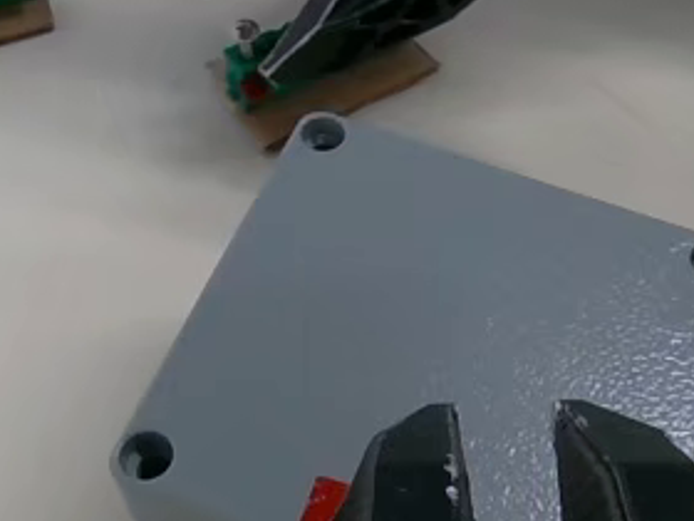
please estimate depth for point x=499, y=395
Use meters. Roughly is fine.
Approx. 0.14 m
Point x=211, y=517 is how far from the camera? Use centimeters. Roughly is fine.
Approx. 13 cm
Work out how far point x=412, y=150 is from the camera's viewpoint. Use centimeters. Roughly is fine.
Approx. 16 cm
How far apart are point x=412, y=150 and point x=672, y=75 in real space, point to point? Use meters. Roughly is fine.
Approx. 0.12 m
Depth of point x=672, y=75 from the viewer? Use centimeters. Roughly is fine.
Approx. 25 cm
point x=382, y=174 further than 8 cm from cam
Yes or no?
Yes
